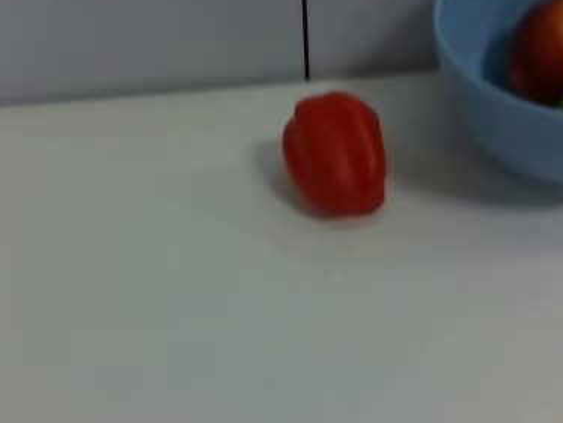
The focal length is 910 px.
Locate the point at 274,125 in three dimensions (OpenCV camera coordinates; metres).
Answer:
(-0.005, -0.063, 0.676)

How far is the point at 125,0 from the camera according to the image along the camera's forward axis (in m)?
0.648

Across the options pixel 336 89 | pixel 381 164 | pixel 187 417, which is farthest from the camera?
pixel 336 89

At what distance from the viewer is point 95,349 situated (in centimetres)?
53.8

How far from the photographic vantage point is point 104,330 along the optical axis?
54.8cm

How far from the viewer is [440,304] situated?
1.801ft

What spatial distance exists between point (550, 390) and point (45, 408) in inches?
10.99

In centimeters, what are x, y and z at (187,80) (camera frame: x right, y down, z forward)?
(-7.2, -10.0, 70.1)

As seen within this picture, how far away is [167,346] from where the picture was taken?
0.537 metres

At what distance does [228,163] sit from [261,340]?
160 mm

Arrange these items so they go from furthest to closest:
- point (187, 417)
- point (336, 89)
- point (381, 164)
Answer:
point (336, 89) > point (381, 164) > point (187, 417)

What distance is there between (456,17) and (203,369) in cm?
27.8

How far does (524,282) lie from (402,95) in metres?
0.195

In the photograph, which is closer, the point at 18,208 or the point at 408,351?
the point at 408,351

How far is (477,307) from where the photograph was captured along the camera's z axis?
545 millimetres

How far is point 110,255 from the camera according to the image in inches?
23.30

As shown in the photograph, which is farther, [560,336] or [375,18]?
[375,18]

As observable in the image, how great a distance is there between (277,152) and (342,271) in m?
0.122

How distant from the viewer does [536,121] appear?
51.1 centimetres

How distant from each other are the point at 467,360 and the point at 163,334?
7.00 inches

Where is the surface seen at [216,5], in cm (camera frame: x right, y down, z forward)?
(-4.7, -14.7, 65.7)

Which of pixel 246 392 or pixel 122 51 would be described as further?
pixel 122 51

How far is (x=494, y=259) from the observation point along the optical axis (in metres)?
0.572
